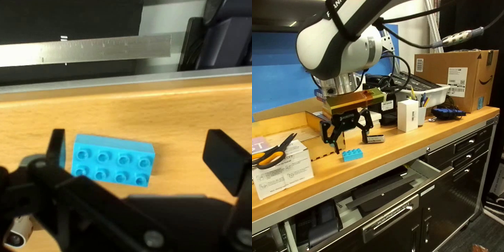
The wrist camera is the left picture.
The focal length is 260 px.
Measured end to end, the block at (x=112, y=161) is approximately 65 mm.
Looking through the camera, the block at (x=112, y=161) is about 207 mm away.
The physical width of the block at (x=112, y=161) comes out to 38 mm.
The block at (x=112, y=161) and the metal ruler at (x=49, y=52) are 167 mm apart.
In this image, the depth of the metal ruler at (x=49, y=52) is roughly 307 mm.
